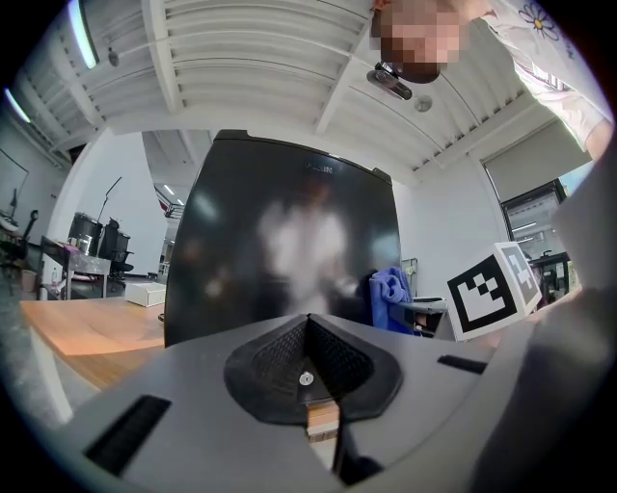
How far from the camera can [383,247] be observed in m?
0.265

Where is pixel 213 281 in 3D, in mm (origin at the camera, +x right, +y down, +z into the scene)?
(-125, 50, 171)

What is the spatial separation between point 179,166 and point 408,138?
25.022 feet

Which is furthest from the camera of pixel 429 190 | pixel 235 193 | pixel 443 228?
pixel 429 190

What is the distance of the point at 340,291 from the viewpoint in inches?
8.67

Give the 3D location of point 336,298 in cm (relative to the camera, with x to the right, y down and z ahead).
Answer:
(4.5, 8.5, 21.6)

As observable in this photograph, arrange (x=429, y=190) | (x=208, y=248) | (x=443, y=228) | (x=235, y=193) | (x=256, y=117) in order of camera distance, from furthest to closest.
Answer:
(x=429, y=190) > (x=443, y=228) > (x=256, y=117) > (x=235, y=193) > (x=208, y=248)

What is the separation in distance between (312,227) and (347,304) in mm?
135

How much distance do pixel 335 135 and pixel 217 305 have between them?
2223 millimetres

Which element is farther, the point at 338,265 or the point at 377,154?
the point at 377,154

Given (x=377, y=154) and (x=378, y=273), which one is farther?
(x=377, y=154)

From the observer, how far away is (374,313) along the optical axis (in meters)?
0.213

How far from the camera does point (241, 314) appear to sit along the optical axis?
0.173 m

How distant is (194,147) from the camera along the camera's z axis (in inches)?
155.14

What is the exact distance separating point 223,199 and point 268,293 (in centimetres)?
15.3

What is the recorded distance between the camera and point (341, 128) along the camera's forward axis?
5.477ft

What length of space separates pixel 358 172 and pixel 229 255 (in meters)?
0.287

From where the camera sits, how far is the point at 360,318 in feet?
0.731

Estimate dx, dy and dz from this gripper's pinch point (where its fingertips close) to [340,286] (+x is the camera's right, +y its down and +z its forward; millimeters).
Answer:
(44, 14, 112)

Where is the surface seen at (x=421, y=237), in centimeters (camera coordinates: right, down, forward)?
(192.5, -10.8, 210.5)

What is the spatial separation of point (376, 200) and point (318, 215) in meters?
0.145

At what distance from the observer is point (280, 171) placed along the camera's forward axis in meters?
0.229

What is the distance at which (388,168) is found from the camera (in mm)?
1975

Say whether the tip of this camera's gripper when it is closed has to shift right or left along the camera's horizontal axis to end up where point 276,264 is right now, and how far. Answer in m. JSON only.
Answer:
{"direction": "left", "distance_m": 0.052}

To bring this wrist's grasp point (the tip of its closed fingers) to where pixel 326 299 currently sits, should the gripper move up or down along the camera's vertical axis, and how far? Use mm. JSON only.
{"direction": "down", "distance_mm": 32}

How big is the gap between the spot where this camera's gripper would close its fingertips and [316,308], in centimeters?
10.3

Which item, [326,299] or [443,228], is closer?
[326,299]
